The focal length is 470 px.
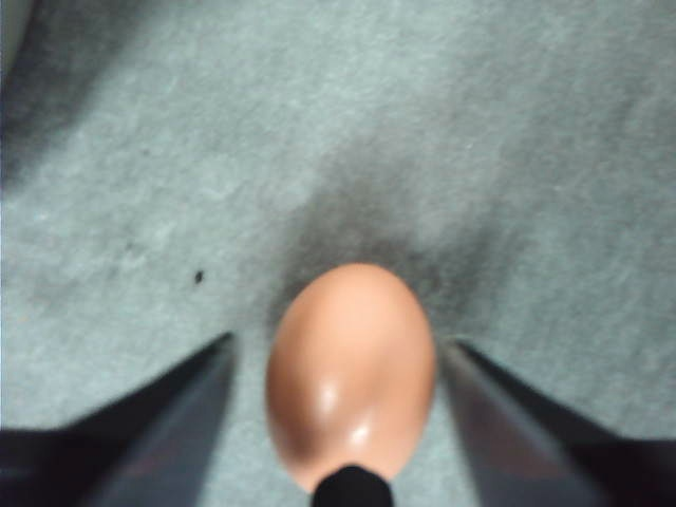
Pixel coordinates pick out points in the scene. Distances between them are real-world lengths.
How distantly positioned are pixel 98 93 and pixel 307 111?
0.217ft

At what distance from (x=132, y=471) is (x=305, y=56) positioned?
0.390ft

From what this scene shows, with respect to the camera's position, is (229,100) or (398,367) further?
(229,100)

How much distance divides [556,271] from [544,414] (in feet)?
0.20

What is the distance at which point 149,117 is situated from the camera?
149 millimetres

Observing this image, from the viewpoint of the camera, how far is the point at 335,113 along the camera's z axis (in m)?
0.14

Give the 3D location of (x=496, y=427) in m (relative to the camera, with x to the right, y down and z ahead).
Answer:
(0.031, 0.037, 0.100)

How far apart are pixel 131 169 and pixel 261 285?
0.06 m

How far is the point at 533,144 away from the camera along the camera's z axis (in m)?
0.14

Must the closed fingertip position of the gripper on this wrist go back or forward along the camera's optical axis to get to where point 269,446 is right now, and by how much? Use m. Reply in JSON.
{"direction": "forward", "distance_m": 0.022}

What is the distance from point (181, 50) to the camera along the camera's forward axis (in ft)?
0.49

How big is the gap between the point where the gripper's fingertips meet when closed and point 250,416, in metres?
0.04

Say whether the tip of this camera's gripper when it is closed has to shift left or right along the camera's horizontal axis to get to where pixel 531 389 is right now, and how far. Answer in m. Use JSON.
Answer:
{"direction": "right", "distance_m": 0.038}

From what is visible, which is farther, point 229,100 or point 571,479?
point 229,100

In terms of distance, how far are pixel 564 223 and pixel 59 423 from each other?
0.544ft

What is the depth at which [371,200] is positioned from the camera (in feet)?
0.47

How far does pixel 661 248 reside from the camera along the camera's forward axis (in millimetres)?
137

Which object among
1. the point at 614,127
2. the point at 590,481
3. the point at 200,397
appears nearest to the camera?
the point at 590,481

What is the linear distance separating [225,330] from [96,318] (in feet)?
0.13

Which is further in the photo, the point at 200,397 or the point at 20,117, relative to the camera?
the point at 20,117

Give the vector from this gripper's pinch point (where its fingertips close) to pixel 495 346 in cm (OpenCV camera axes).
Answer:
(4.3, -0.2, 1.7)

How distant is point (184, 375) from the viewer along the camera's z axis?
0.333ft

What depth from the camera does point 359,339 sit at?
108mm

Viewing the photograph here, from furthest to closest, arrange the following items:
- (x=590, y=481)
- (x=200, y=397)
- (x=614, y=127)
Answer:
(x=614, y=127) → (x=200, y=397) → (x=590, y=481)

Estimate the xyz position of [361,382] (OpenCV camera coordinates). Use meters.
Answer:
(0.003, 0.029, 0.105)

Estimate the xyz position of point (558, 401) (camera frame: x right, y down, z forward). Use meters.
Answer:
(0.042, 0.030, 0.095)

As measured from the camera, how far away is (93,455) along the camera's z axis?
0.216 feet
